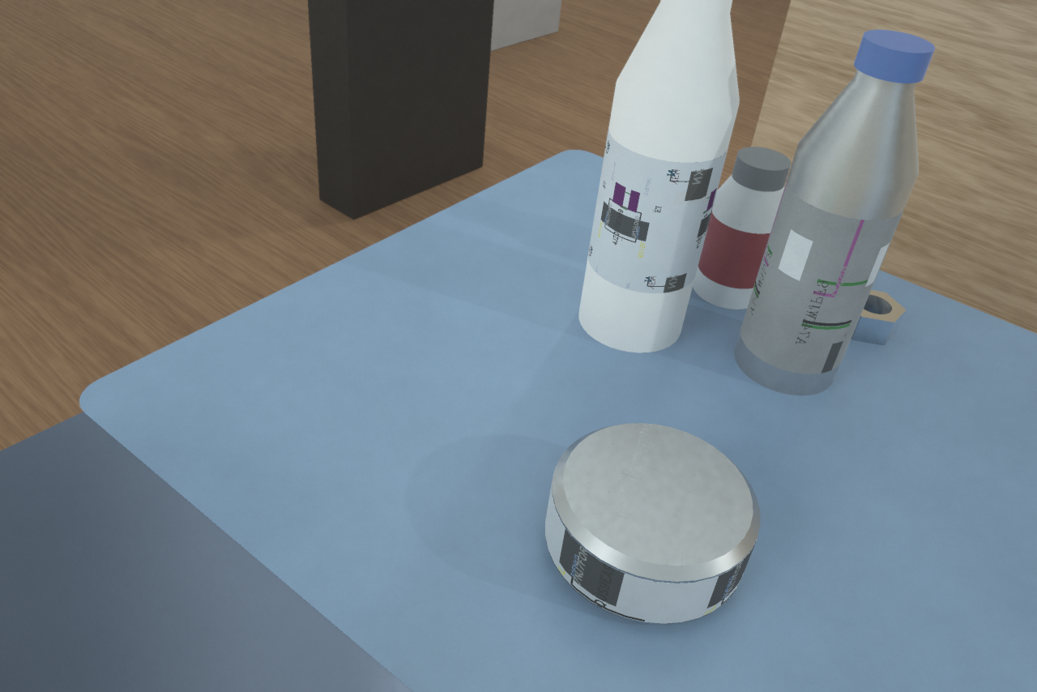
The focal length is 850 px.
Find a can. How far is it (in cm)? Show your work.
Pixel: (650, 523)
Edges: (548, 500), (753, 547)
Size in the image = √((753 - 548)² + (547 - 500)²) = 210 px
Real size ≈ 8.1 cm
Distance = focal length · real size / size in the image = 850 · 8.1 / 210 = 32.8 cm
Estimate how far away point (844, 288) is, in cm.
41.5
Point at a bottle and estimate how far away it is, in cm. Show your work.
Pixel: (835, 220)
Edges: (766, 386), (908, 34)
Size in the image = √((908 - 766)² + (386 - 34)²) = 380 px
Real size ≈ 18.3 cm
Distance = focal length · real size / size in the image = 850 · 18.3 / 380 = 40.9 cm
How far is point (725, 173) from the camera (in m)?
2.23
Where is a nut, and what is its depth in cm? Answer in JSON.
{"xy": [878, 318], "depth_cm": 49.2}
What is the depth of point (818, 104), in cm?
82.9
